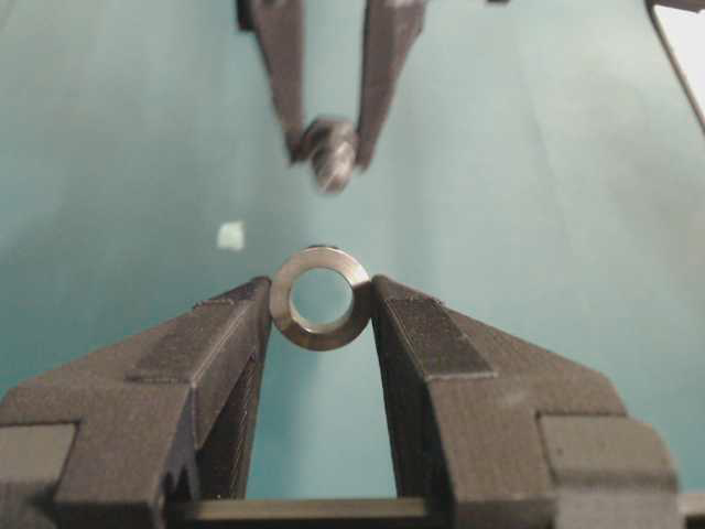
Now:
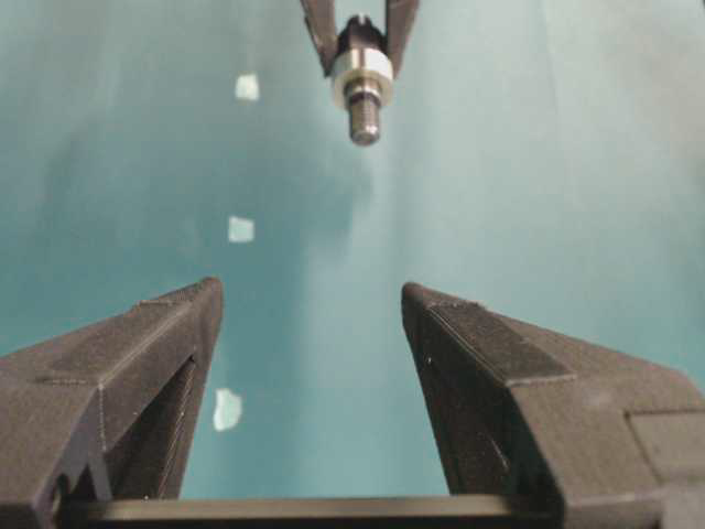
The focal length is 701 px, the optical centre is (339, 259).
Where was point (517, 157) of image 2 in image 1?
[525, 300]
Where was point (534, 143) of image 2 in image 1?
[544, 284]
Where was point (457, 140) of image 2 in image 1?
[455, 281]
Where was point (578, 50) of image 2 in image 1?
[581, 181]
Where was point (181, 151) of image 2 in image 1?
[121, 296]
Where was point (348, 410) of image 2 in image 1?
out of view
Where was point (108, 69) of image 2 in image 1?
[40, 200]
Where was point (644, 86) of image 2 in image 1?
[658, 220]
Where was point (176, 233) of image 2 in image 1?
hidden
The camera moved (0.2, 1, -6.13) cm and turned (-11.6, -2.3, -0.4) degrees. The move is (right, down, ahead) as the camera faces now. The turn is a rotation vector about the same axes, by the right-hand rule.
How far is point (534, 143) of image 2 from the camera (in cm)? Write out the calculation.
In image 1: (544, 284)
Lens distortion: small
With the camera's turn undone = (544, 284) rotated by (11.6, 2.3, 0.4) degrees = (578, 142)
Parallax in x = 578 - 534 = 44 px
Pixels from centre = 578 - 339 = 239 px
Depth = (focal length * move right - pixels from centre * move ahead) / parallax = (701 * 0.2 - 239 * (-6.13)) / 44 = (140.2 - (-1465.07)) / 44 = 1605.27 / 44 = 36.5 cm
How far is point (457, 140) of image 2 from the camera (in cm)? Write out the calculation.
In image 1: (455, 281)
Lens distortion: small
With the camera's turn undone = (455, 281) rotated by (11.6, 2.3, 0.4) degrees = (486, 138)
Parallax in x = 486 - 457 = 29 px
Pixels from centre = 486 - 339 = 147 px
Depth = (focal length * move right - pixels from centre * move ahead) / parallax = (701 * 0.2 - 147 * (-6.13)) / 29 = (140.2 - (-901.11)) / 29 = 1041.31 / 29 = 35.9 cm
